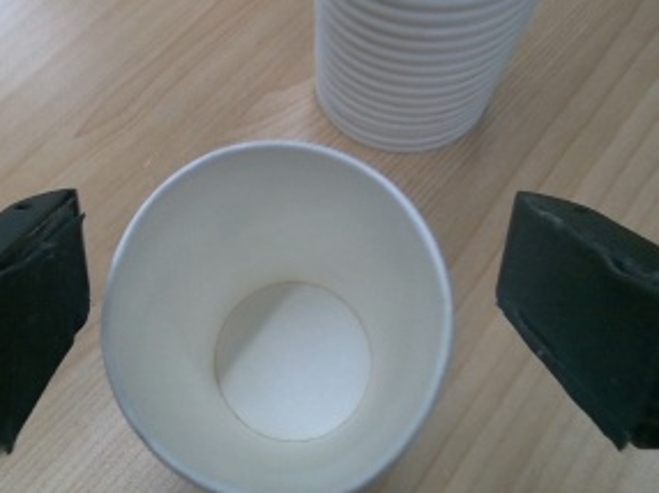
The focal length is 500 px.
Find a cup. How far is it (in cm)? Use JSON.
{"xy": [422, 10], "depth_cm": 13.6}
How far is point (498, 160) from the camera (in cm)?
19.5
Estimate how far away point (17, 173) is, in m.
0.22
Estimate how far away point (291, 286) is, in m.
0.18
